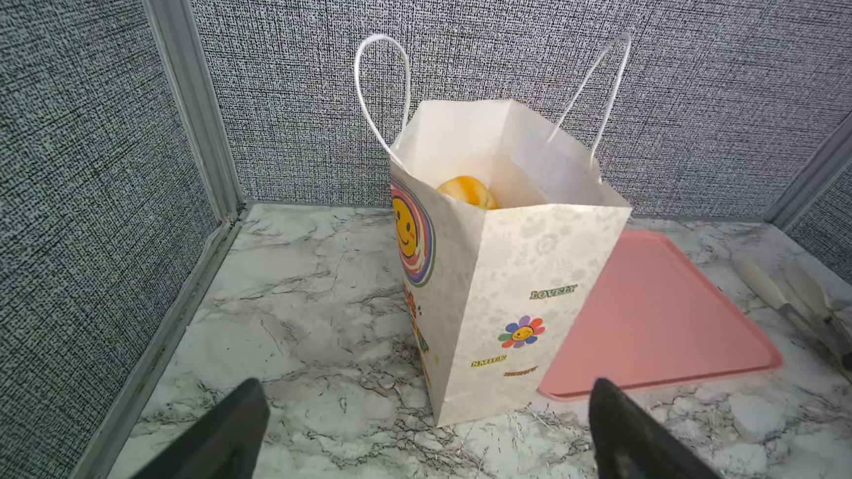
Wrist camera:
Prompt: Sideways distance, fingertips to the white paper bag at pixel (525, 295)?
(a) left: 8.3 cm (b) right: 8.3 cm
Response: b

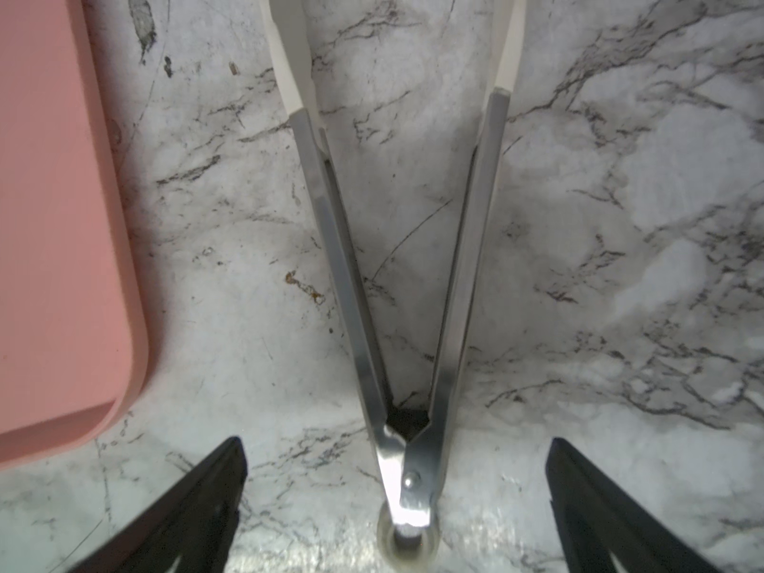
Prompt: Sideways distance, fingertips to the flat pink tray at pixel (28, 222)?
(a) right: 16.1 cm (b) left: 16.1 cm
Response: b

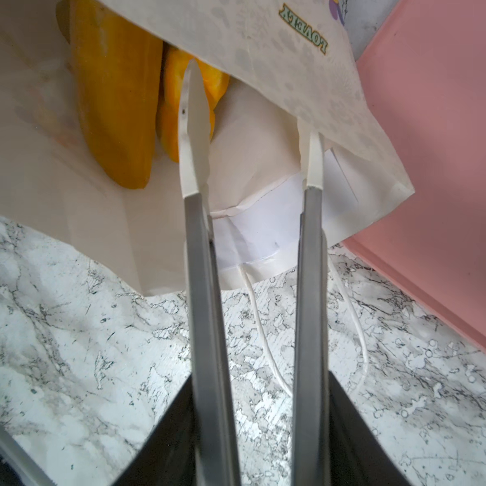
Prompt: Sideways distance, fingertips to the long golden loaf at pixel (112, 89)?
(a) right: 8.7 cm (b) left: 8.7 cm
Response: b

